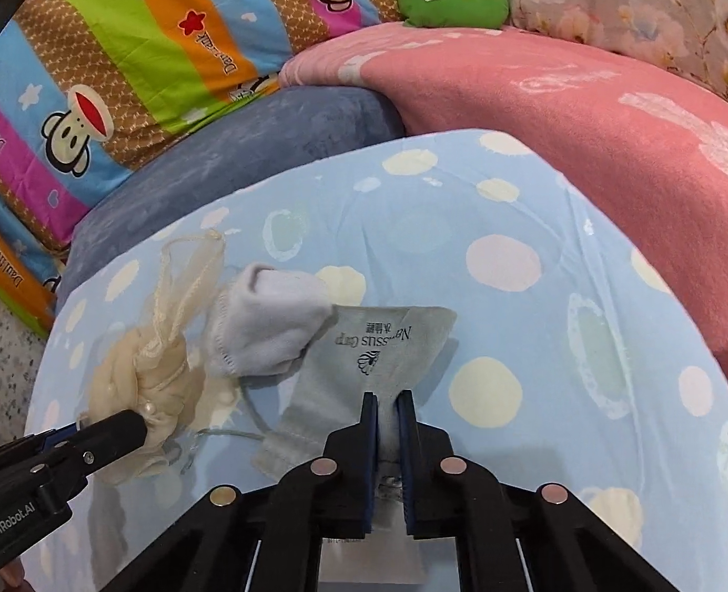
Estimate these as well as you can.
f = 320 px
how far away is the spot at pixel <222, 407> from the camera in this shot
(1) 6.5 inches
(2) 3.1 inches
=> (1) 6.5 inches
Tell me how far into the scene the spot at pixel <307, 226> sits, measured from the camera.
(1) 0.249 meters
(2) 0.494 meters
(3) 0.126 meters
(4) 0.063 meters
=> (1) 0.249 meters
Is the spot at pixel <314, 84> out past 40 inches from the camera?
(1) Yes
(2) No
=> (2) No
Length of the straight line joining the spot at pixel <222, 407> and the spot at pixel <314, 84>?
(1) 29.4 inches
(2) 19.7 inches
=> (1) 29.4 inches
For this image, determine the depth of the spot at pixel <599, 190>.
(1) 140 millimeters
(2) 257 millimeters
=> (2) 257 millimeters
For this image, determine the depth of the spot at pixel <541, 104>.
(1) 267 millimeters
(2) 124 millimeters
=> (1) 267 millimeters
